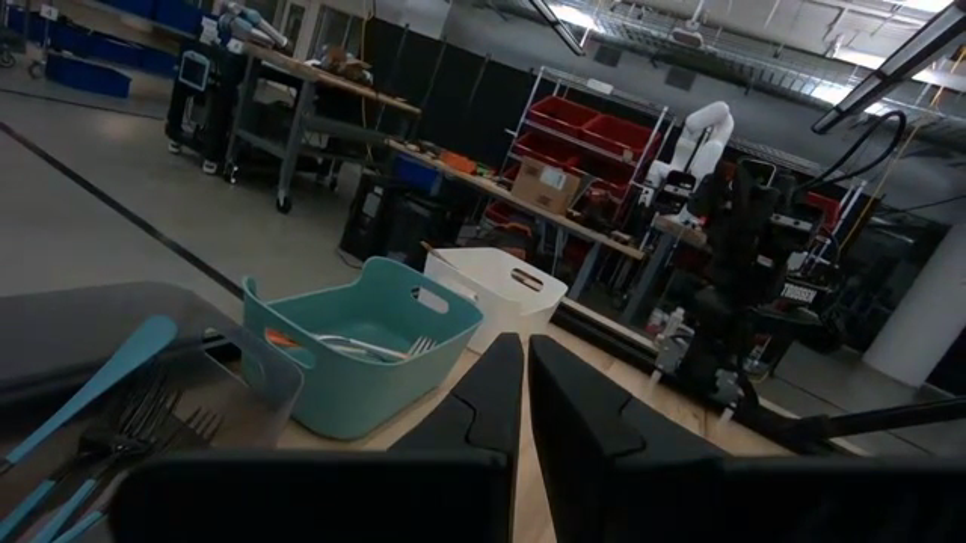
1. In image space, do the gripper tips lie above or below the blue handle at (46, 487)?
above
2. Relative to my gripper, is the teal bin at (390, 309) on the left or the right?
left
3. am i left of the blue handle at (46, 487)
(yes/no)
no
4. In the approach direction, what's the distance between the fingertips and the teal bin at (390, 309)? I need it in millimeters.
~382 millimeters
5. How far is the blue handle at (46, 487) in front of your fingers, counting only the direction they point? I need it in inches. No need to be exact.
~4 inches
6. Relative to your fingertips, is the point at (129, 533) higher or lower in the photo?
lower
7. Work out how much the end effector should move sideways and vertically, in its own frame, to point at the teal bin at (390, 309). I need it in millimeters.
left by 114 millimeters, down by 157 millimeters
